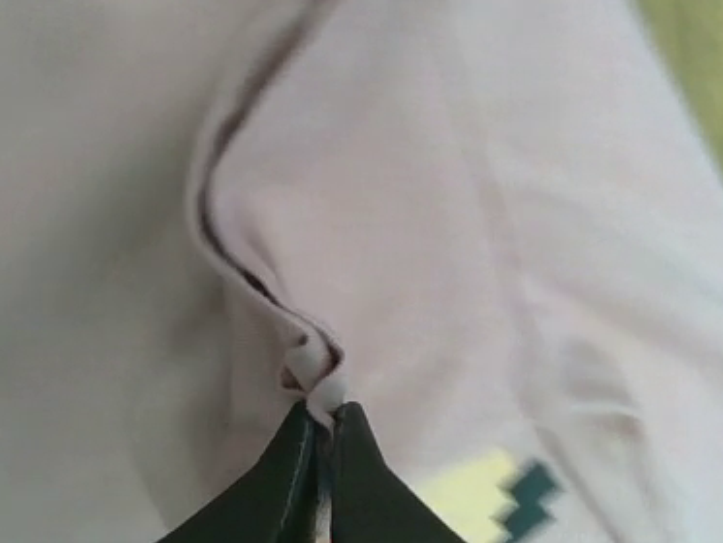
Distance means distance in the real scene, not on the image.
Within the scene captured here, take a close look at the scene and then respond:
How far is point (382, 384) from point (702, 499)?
0.396 feet

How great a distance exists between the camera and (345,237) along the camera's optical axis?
17.4 centimetres

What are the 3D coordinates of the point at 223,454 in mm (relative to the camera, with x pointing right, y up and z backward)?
(-33, -43, -177)

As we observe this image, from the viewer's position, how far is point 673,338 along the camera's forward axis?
21.4 centimetres

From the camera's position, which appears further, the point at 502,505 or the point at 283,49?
the point at 502,505

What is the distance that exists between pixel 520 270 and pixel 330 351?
5.3 cm

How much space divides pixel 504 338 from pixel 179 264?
83 mm

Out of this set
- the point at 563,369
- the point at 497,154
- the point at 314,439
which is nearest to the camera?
the point at 314,439

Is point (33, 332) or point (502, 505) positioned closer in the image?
point (33, 332)

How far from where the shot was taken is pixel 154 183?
15.8cm

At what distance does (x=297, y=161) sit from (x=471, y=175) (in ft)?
0.139

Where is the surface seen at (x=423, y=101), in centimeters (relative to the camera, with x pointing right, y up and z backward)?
(1.4, 3.8, -17.3)

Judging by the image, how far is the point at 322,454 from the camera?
117 mm

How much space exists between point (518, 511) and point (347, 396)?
0.217 ft

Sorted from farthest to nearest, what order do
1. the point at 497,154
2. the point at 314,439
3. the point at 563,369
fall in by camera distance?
the point at 563,369 > the point at 497,154 > the point at 314,439

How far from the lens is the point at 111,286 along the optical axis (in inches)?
6.31

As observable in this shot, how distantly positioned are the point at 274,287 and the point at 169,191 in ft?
0.101

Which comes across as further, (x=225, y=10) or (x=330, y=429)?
(x=225, y=10)

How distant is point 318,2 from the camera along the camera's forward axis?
0.160 m

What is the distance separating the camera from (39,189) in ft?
0.495

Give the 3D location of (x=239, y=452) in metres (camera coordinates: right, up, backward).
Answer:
(-0.029, -0.043, -0.177)

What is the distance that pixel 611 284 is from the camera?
0.202 meters

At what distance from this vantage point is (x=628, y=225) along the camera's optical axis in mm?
199
